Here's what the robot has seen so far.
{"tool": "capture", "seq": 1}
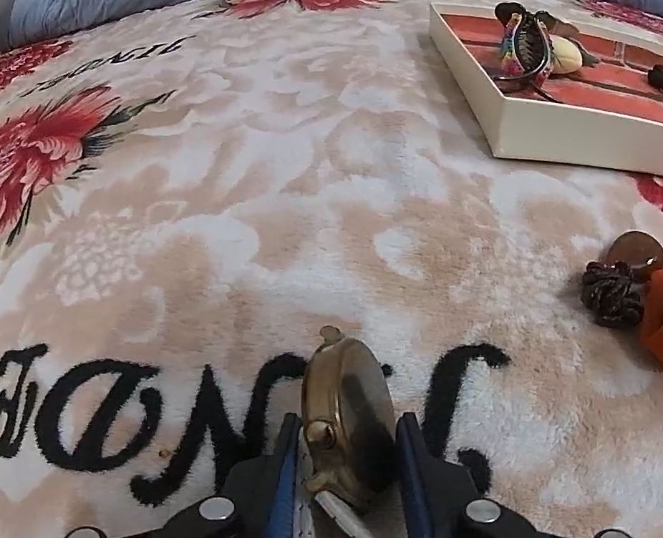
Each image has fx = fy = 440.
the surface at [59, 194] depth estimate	23.0cm
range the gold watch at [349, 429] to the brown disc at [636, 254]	15.0cm
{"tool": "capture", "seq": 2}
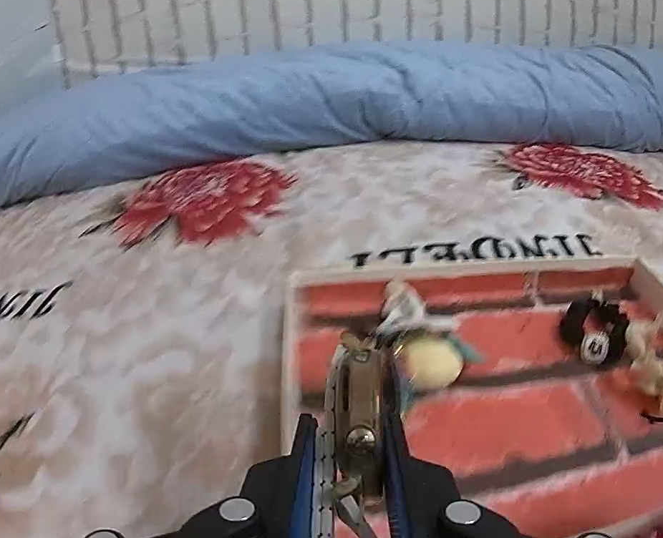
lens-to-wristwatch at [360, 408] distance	10.5cm
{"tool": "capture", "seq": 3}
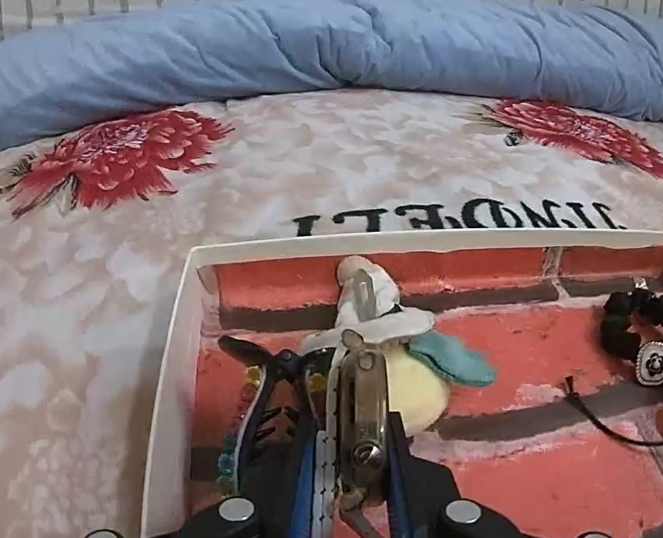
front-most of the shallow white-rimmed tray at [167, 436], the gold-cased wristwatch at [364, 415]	the gold-cased wristwatch
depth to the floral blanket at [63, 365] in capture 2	32.0cm
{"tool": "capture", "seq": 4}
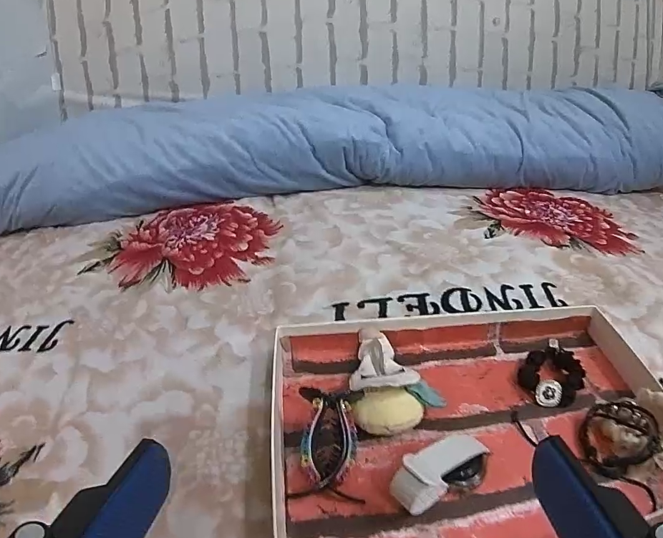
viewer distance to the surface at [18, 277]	56.8cm
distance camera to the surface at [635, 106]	79.4cm
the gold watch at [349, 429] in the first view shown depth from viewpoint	9.5cm
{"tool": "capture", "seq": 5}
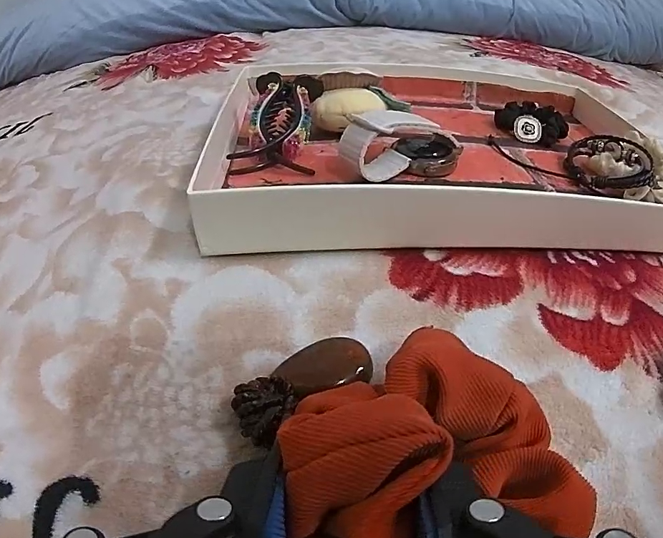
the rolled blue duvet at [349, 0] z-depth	67.3cm
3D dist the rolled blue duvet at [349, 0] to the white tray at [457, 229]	65.6cm
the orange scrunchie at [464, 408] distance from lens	10.0cm
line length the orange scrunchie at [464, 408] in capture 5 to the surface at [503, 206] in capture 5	12.1cm
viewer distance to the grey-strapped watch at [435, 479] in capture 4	24.0cm
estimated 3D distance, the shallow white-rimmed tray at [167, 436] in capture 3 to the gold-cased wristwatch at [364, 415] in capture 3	7.6cm
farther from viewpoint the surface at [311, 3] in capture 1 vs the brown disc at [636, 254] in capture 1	the surface at [311, 3] in capture 1
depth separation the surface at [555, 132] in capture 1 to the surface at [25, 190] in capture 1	4.5cm
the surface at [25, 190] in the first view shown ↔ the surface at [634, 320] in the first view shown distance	34.2cm
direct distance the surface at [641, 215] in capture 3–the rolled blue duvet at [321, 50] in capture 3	43.3cm
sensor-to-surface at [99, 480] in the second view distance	23.0cm
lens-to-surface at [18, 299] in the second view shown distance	41.2cm
